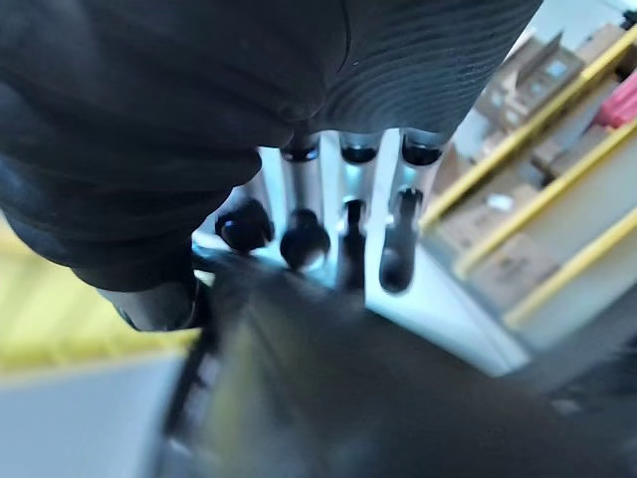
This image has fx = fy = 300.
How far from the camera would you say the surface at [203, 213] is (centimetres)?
7.2 centimetres

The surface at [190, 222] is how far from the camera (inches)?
2.8 inches

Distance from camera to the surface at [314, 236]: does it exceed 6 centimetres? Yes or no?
yes

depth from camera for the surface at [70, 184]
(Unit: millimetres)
55 millimetres

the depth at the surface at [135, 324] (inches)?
3.9 inches

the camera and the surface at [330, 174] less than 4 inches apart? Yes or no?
no

